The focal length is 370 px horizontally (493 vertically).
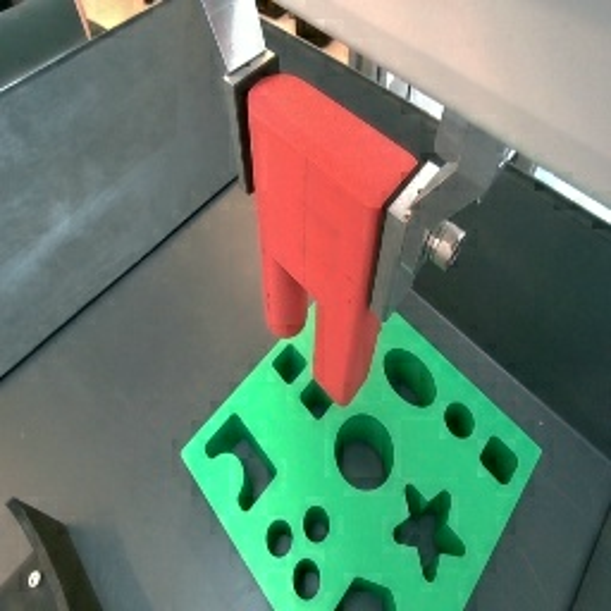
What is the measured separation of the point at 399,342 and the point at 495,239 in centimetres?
12.4

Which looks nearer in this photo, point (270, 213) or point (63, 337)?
point (270, 213)

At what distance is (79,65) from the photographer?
471 millimetres

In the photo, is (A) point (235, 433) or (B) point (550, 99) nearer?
(B) point (550, 99)

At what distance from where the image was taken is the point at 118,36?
1.614 feet

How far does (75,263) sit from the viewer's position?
18.45 inches

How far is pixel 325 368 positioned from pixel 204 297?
13.24 inches

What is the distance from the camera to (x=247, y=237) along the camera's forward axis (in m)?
0.52

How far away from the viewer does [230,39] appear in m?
0.13

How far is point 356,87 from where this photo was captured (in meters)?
0.43

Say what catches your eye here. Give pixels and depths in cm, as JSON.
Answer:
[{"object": "board", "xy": [239, 442], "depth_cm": 38.2}]

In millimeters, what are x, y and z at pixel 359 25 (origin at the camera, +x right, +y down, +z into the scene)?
(13, -46, 80)

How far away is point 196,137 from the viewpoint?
544 mm

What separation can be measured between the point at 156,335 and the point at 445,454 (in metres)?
0.34

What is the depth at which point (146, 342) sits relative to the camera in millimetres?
452

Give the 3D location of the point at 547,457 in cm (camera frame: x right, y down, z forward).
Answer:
(25.0, 11.4, 37.0)

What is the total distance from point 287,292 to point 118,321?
0.37 m

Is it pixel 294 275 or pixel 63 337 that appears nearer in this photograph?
pixel 294 275
